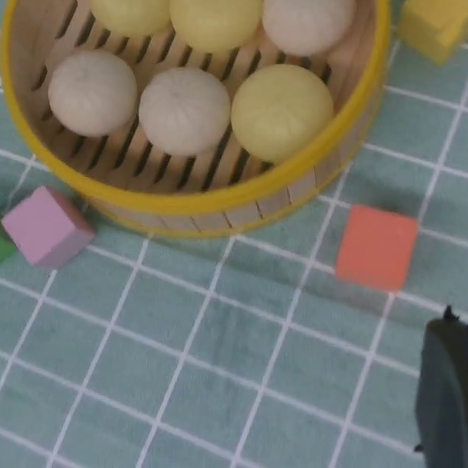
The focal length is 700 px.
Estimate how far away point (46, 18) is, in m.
0.43
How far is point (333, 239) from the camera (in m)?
0.40
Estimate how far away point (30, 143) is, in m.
0.38
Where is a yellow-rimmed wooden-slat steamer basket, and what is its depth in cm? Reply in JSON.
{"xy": [215, 193], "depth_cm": 35.0}
